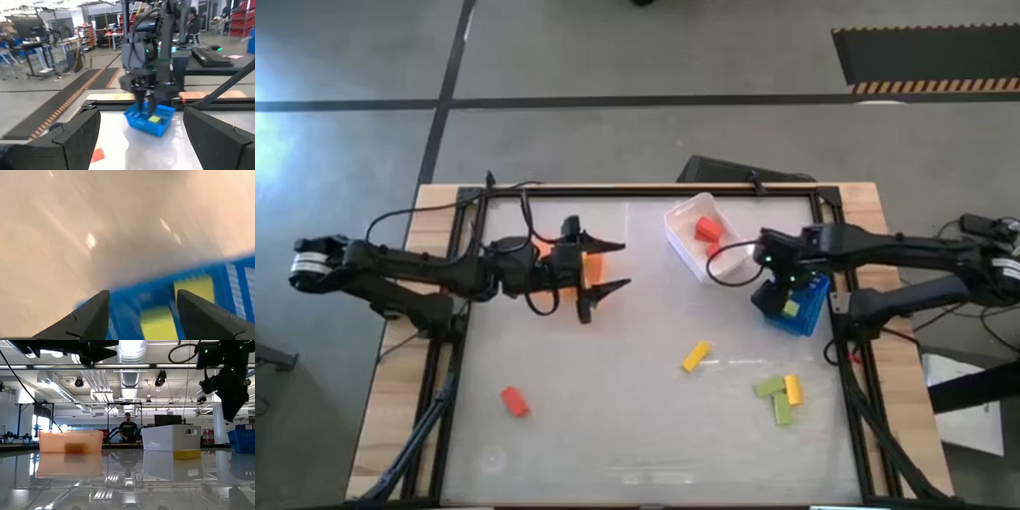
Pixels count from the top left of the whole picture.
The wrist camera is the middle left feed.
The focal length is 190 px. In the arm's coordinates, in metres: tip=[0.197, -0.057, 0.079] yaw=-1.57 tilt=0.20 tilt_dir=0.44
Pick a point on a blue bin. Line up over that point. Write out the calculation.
Blue bin: at (224, 291)
Where the gripper would land: (147, 269)
Gap right in the picture ≈ 0.082 m
Gap up in the picture ≈ -0.022 m
Picture right, in the arm's axes = (cos(yaw), sin(yaw)) = (cos(-1.57), sin(-1.57)) = (0.001, -1.000)
Picture up, in the arm's axes = (-sin(yaw), cos(yaw)) = (1.000, 0.001)
Move = gap right × picture right + gap up × picture up = 0.082 × (0.001, -1.000) + (-0.022) × (1.000, 0.001) = (-0.022, -0.082) m
Goal = tip + move = (0.197, -0.057) + (-0.022, -0.082) = (0.175, -0.139) m
Distance to move = √((-0.022)² + (-0.082)²) = 0.085 m
Lined up before the move (within 0.02 m)? 0.085 ≥ 0.02, so no
